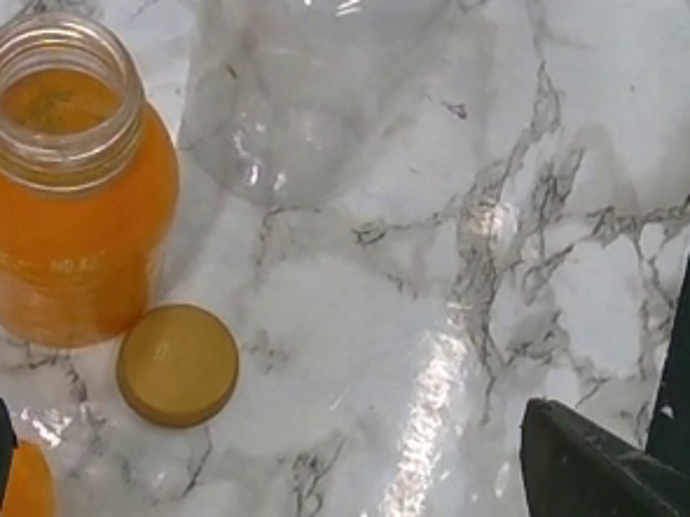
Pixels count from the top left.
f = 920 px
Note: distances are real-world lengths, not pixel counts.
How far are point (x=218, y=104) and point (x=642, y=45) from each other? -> About 21.0 cm apart.
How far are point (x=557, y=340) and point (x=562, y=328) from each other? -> About 0.5 cm apart.
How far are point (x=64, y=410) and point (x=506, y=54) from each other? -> About 23.0 cm apart.
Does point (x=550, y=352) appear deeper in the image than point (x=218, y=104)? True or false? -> True
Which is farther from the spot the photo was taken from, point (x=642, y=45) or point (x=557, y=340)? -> The more distant is point (x=642, y=45).
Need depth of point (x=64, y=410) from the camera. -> The depth is 29.1 cm.
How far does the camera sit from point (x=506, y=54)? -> About 39.1 cm from the camera.
